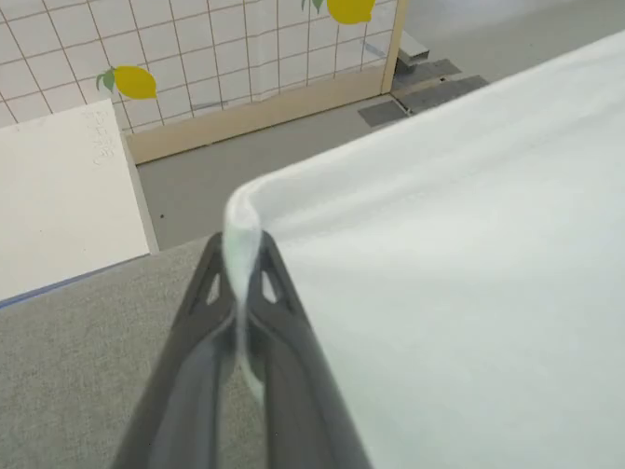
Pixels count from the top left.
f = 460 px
Tell me the distance between the camera and pixel (319, 45).
Around 69.8 centimetres.
Which is further off, pixel (255, 32) or pixel (78, 351)?
Pixel (255, 32).
In the actual world, pixel (260, 158) is how far from pixel (78, 351)?
Around 58.8 centimetres.
How far back from the lens is pixel (260, 158)?
Around 74.2 centimetres.
